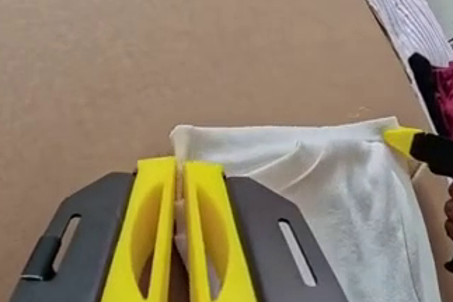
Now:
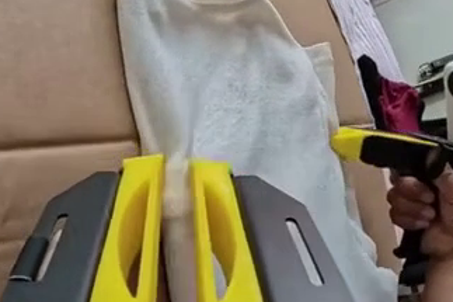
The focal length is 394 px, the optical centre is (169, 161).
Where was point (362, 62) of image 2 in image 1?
[414, 61]
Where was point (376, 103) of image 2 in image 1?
[433, 102]
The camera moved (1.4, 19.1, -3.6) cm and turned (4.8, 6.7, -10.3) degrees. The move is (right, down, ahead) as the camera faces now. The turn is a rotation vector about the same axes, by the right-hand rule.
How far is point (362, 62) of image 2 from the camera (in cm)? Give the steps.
Same point in image 1: (414, 61)
Lens distortion: too large to triangulate
Depth ≈ 97.2 cm
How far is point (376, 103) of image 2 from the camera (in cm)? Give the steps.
Same point in image 1: (433, 102)
Lens distortion: too large to triangulate
Depth ≈ 96.3 cm
